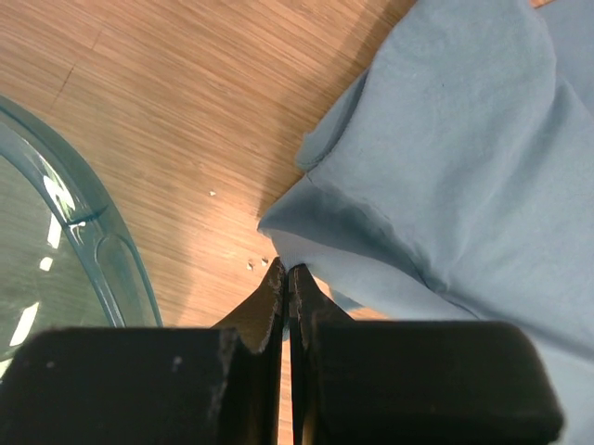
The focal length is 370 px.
point (84, 248) distance to camera: 16.0 cm
measured depth of point (519, 89): 22.7 cm
farther from lens, point (577, 187) or point (380, 77): point (577, 187)
point (169, 341) camera distance: 3.3 cm
point (32, 219) depth from viewpoint: 23.3 cm
measured depth of point (577, 160): 26.0 cm
point (577, 160) to point (519, 89) straight line: 8.0 cm
